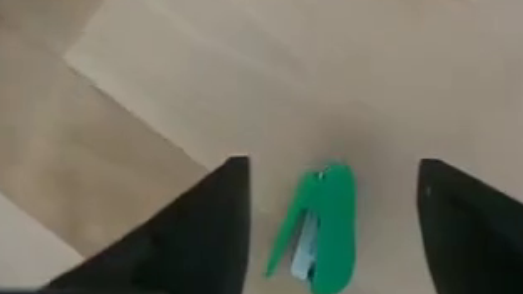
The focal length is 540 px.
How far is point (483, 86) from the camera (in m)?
0.175
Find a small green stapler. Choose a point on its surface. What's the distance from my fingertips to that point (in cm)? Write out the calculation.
Where the fingertips would meet: at (341, 182), depth ≈ 10.9 cm
Small green stapler: at (316, 229), depth ≈ 17.1 cm
Ahead = object depth - fingertip depth = 17.1 - 10.9 = 6.2 cm
Right of the fingertips ≈ -0.2 cm
Down from the fingertips ≈ 2.5 cm
Distance = sqrt(ahead^2 + right^2 + down^2) = sqrt(6.2^2 + (-0.2)^2 + 2.5^2) = 6.7 cm
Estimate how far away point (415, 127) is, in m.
0.175
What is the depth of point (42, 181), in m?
0.178
